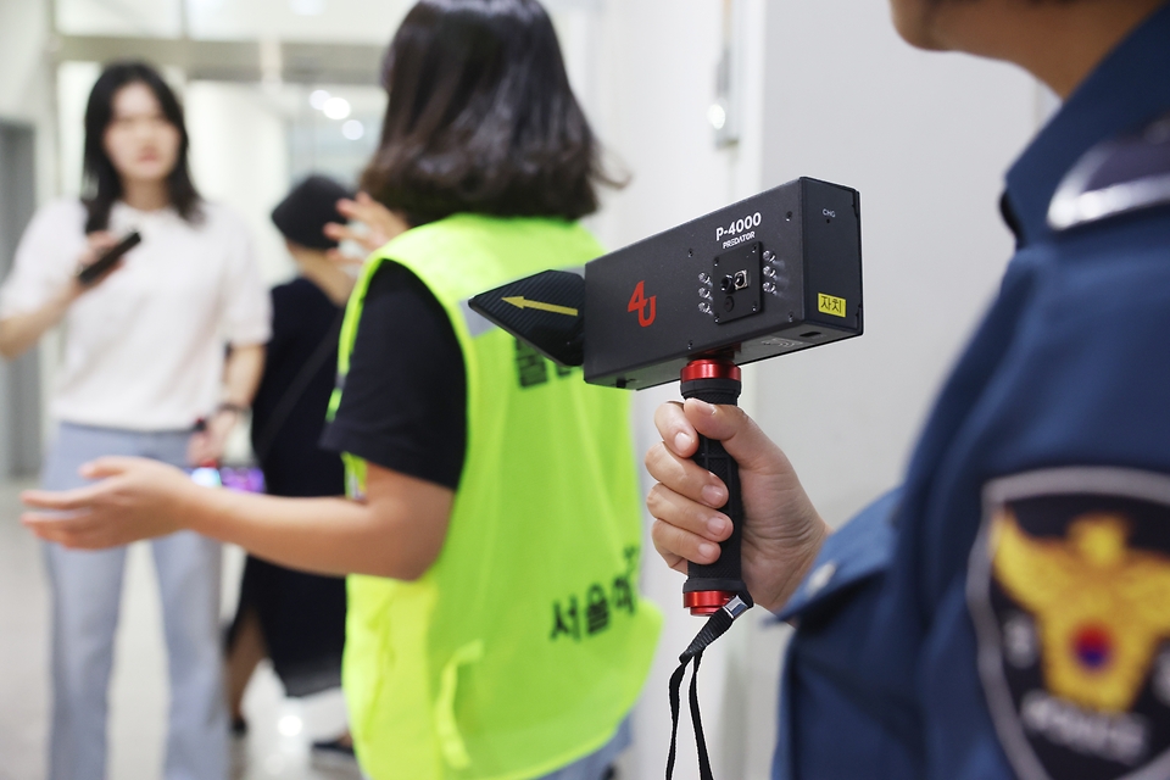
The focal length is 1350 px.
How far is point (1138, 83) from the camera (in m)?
0.875
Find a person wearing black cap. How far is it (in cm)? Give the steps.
Location: (296, 463)
Edge pixels: (316, 176), (316, 746)
Size in the image = 746 − 176 = 570 px
Real size ≈ 155.0 cm
Depth = focal length × real size / size in the image = 1350 × 155.0 / 570 = 367.1 cm
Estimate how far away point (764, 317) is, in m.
1.112
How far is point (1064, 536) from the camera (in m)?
0.814
